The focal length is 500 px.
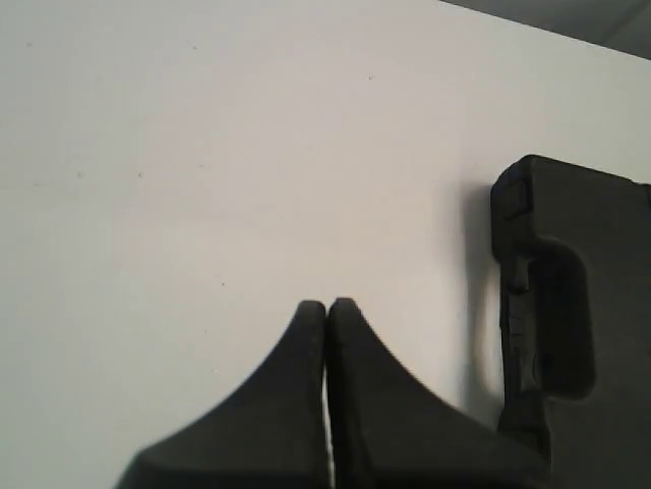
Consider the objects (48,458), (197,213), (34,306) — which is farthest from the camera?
(197,213)

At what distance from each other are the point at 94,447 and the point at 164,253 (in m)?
0.135

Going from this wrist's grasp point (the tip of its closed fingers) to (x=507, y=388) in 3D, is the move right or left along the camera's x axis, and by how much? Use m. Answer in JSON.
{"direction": "right", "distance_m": 0.130}

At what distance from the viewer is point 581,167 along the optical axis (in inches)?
16.66

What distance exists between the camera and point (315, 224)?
41.4cm

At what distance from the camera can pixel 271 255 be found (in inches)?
15.57

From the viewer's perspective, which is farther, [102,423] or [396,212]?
[396,212]

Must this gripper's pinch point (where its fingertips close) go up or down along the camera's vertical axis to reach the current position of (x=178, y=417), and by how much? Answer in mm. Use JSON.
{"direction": "down", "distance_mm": 98}

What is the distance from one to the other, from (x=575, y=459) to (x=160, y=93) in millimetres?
414

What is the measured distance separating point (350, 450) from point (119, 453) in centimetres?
30.7

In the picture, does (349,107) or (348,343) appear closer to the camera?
(348,343)

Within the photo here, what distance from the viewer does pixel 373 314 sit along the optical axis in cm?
39.2

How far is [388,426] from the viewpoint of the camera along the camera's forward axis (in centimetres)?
6.5

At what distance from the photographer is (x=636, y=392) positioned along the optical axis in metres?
0.344

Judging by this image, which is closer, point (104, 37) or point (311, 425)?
point (311, 425)

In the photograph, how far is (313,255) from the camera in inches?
15.85

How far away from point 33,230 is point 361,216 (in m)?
0.250

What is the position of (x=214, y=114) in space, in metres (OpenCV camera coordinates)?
(-0.096, -0.094, 0.439)

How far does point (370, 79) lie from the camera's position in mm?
492

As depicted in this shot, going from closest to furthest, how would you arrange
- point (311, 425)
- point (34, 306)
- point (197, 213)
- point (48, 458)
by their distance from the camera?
point (311, 425), point (48, 458), point (34, 306), point (197, 213)

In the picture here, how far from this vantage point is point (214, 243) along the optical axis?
1.279 feet

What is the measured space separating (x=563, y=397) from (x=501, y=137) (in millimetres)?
257

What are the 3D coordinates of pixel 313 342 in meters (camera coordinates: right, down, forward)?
(-0.002, 0.022, 0.093)

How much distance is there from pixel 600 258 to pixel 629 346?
6.7 cm

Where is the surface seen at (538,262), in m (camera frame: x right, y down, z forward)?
(0.169, 0.032, 0.395)

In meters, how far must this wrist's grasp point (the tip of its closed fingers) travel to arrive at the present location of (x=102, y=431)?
0.270

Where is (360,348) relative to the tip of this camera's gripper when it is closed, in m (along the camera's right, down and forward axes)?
(0.005, -0.009, -0.029)
